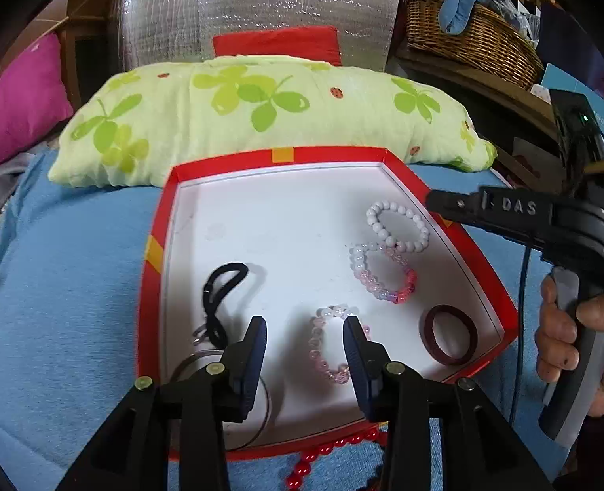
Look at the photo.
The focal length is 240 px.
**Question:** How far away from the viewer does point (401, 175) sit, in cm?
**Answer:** about 27.1 cm

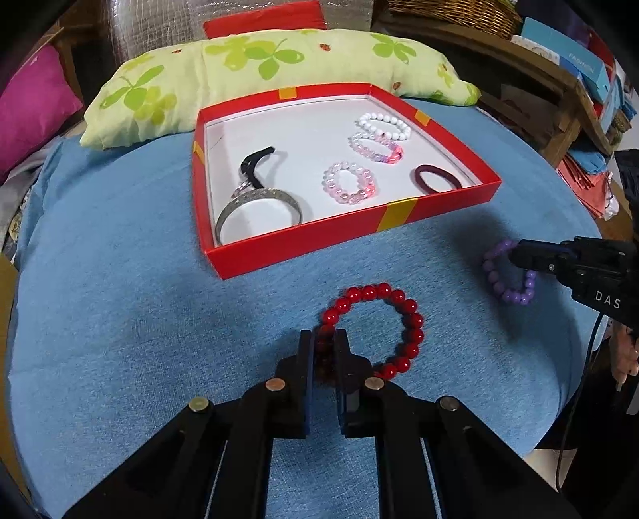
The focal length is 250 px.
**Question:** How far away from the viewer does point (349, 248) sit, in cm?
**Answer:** about 16.3 cm

